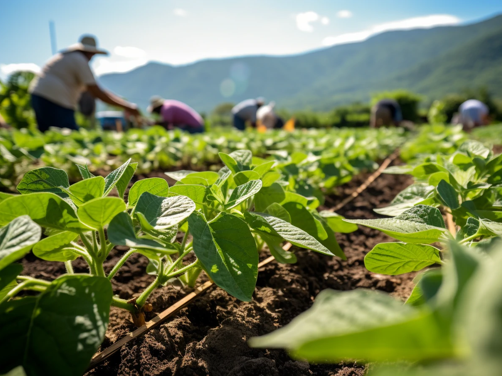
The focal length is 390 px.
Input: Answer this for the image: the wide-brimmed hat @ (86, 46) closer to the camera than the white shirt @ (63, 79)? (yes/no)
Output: No
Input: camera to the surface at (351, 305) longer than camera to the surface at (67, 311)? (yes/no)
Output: No
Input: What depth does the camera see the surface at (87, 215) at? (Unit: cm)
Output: 81.3 centimeters
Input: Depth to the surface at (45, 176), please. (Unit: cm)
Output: 90.3 centimeters
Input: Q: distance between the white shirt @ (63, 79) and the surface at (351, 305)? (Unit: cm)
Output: 299.7 centimeters
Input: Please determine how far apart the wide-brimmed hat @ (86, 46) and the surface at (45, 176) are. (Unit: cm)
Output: 302.1 centimeters
